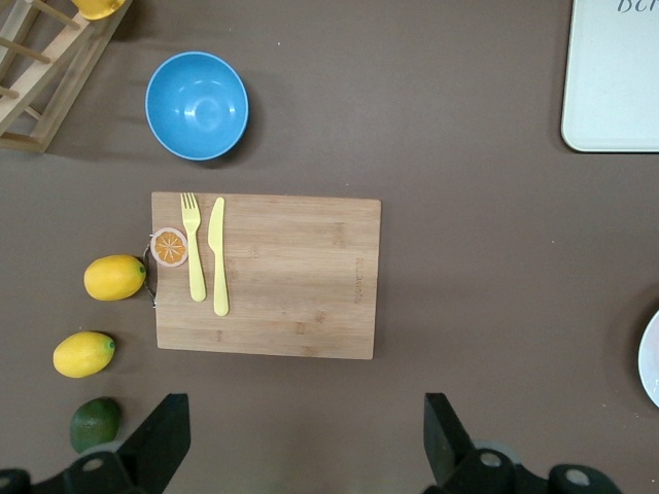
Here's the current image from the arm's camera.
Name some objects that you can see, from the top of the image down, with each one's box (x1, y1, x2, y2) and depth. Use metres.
- wooden rack: [0, 0, 132, 152]; 0.504 m
- white tray: [562, 0, 659, 152]; 0.536 m
- blue bowl: [145, 51, 248, 161]; 0.547 m
- wooden cutting board: [151, 192, 381, 359]; 0.579 m
- yellow fork: [181, 192, 206, 302]; 0.567 m
- yellow knife: [208, 198, 229, 316]; 0.571 m
- orange slice: [150, 227, 187, 268]; 0.577 m
- yellow lemon: [83, 254, 146, 301]; 0.548 m
- yellow lemon: [53, 331, 115, 378]; 0.565 m
- green lime: [70, 397, 122, 453]; 0.590 m

